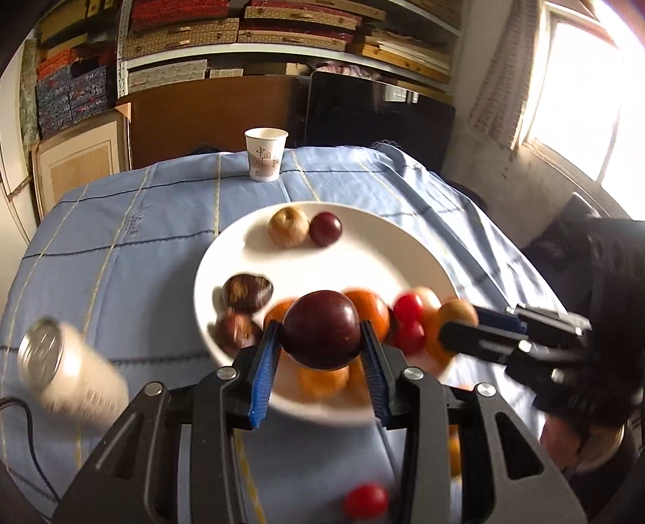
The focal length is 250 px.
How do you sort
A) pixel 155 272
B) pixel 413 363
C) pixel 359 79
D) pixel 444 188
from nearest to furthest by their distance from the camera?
pixel 413 363
pixel 155 272
pixel 444 188
pixel 359 79

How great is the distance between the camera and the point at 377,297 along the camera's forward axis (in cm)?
17.4

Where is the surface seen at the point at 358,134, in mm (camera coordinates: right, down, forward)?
(185, -662, 1159)

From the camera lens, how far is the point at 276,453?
13.8cm

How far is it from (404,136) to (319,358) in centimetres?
145.6

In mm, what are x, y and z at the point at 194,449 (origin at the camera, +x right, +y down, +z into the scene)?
(-31, 45, 41)

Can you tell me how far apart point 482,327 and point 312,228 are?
209mm

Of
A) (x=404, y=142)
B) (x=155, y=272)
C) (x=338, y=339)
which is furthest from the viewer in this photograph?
(x=404, y=142)

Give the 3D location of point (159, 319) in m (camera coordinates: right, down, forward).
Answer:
(-0.155, 0.054, 0.196)

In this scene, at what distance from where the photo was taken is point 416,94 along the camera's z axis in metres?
1.093

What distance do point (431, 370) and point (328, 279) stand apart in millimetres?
140

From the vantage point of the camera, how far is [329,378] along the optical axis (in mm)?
148

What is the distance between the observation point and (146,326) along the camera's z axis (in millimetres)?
188

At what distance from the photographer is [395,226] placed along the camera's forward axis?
1.000 ft

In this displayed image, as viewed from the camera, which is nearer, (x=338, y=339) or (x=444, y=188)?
(x=338, y=339)

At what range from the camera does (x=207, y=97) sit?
0.859 metres

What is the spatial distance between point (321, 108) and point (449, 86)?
38.69 inches

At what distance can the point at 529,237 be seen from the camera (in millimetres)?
1056

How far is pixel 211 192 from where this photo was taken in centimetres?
36.5

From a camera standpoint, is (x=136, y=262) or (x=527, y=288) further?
(x=527, y=288)

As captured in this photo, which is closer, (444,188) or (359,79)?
(444,188)

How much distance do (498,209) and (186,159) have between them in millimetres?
1584

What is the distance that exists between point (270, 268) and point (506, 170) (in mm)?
1539
